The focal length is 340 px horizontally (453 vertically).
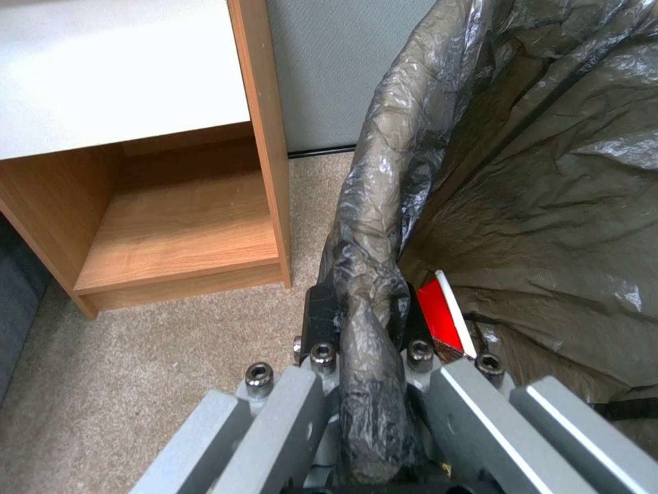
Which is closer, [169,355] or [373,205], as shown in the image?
[373,205]

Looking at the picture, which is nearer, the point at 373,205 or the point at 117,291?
the point at 373,205

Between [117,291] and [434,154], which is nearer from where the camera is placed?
[434,154]

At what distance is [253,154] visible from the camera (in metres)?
0.75

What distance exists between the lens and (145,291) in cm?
61.7

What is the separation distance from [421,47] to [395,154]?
1.55 inches

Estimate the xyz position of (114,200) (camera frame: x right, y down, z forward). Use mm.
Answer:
(-445, -79, 692)

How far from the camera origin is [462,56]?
140mm

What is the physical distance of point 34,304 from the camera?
633 mm

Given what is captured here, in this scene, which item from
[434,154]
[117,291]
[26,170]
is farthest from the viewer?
[117,291]

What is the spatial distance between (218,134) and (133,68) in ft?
1.29

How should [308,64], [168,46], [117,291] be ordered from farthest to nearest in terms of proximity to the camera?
[308,64]
[117,291]
[168,46]

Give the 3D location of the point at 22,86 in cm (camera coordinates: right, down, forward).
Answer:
(-34.9, -14.1, 38.0)

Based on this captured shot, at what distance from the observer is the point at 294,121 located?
787 millimetres

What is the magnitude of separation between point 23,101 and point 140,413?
1.171ft

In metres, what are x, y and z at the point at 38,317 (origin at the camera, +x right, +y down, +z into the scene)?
(-0.554, 0.096, 0.633)

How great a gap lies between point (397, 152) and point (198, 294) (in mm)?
585

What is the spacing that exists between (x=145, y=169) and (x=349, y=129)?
467mm

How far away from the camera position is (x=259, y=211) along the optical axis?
25.57 inches

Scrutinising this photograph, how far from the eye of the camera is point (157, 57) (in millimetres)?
378

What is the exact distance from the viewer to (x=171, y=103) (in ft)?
1.35

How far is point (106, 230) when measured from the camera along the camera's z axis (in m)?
0.65

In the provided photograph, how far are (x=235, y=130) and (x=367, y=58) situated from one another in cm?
31.9
